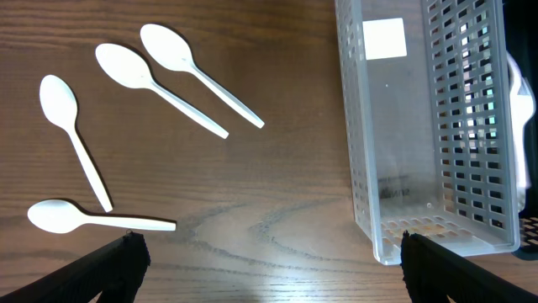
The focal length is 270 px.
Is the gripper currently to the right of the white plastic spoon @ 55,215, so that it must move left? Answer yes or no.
Yes.
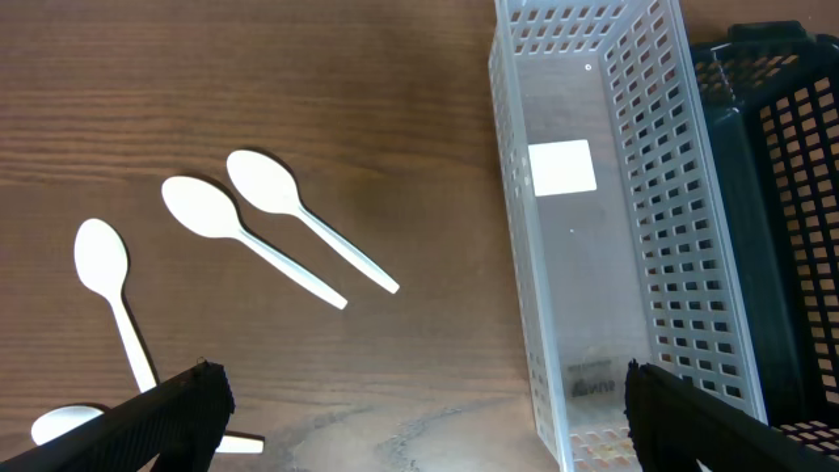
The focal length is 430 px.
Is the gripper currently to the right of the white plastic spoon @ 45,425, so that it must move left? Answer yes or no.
Yes.
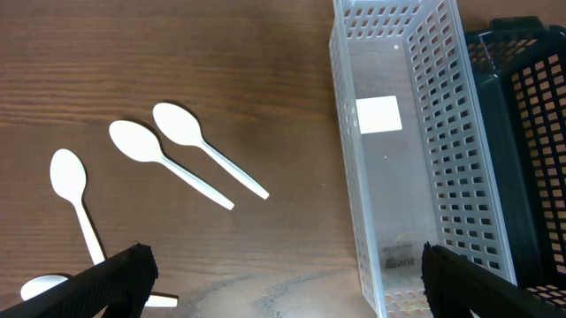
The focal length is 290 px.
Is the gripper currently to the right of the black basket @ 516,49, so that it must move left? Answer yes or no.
No.
